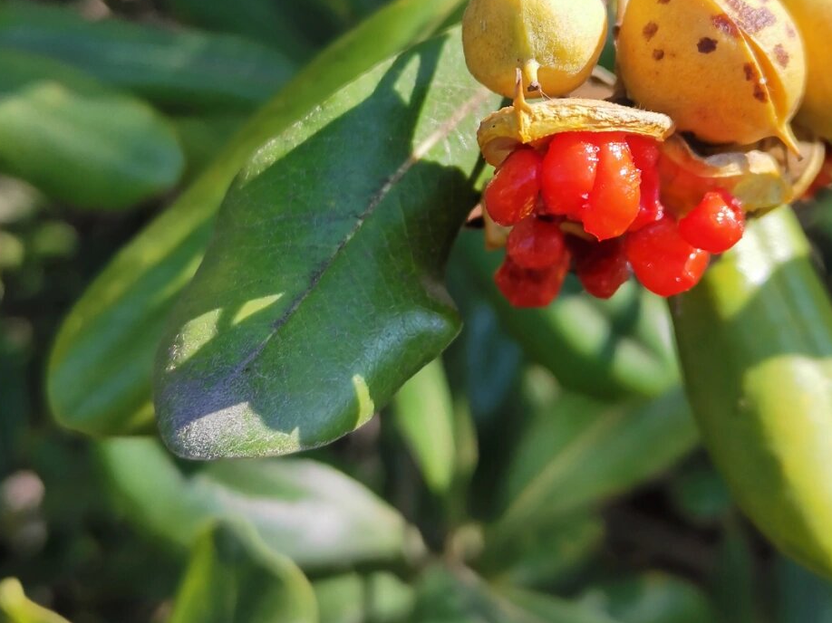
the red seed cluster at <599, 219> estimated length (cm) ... 1.7
